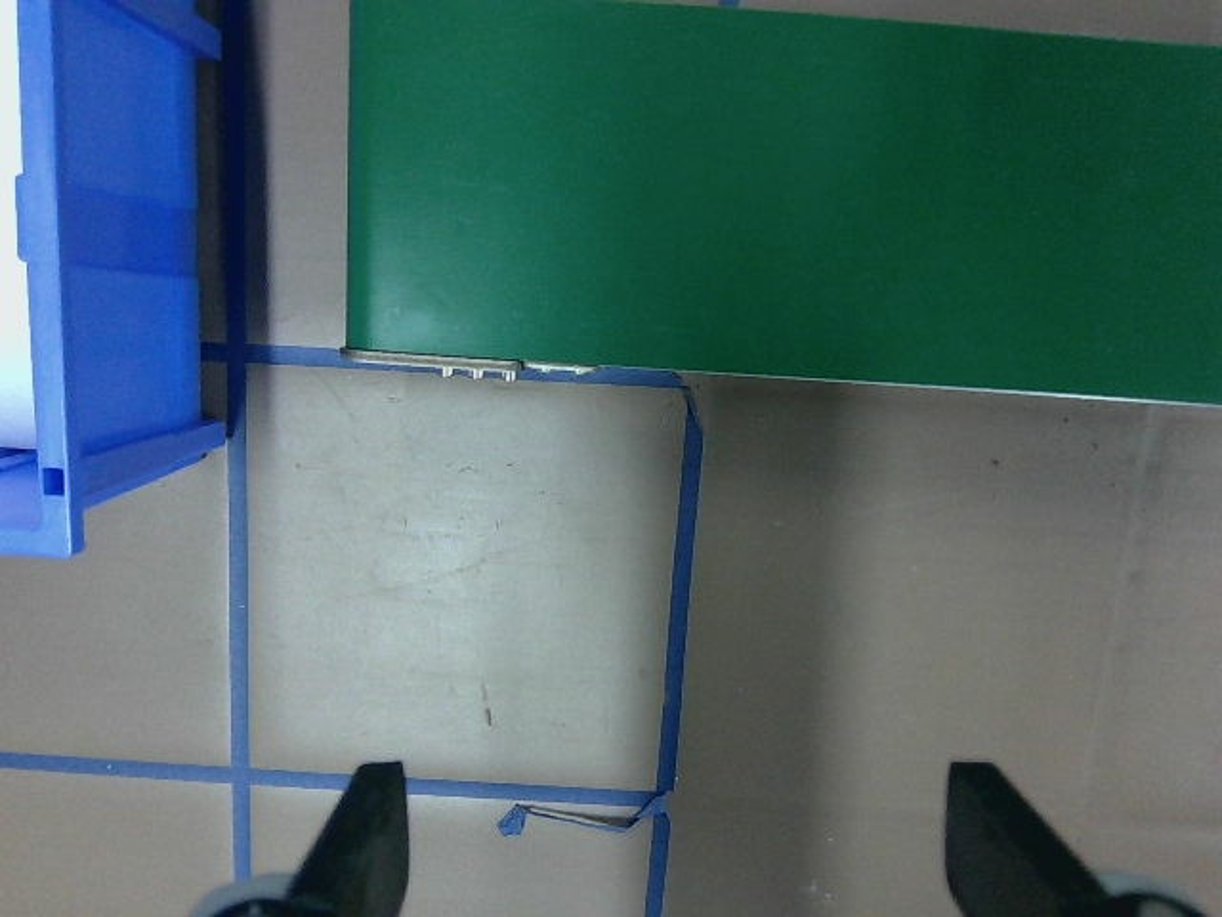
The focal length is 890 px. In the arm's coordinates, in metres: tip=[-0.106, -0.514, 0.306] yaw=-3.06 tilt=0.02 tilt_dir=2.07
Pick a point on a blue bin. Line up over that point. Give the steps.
Blue bin: at (107, 65)
Spot straight below the gripper: (639, 493)
Gap right in the picture: about -0.212 m
Gap up in the picture: about 0.193 m
Picture right, in the arm's axes = (cos(yaw), sin(yaw)) = (cos(-3.06), sin(-3.06)) = (-0.997, -0.082)
Picture up, in the arm's axes = (-sin(yaw), cos(yaw)) = (0.082, -0.997)
Move = gap right * picture right + gap up * picture up = -0.212 * (-0.997, -0.082) + 0.193 * (0.082, -0.997) = (0.227, -0.175) m
New position = tip + move = (-0.106, -0.514) + (0.227, -0.175) = (0.121, -0.689) m
Distance to move = sqrt(0.227^2 + (-0.175)^2) = 0.287 m
Lined up before moving (within 0.02 m)? 0.287 >= 0.02, so no
